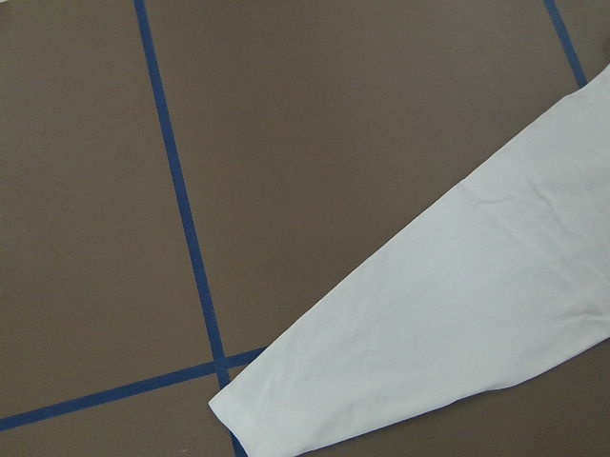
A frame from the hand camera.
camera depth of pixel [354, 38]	44 cm
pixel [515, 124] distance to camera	42 cm
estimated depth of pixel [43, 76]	43 cm
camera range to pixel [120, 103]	42 cm
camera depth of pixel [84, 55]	43 cm
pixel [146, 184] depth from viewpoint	41 cm
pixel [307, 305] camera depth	39 cm
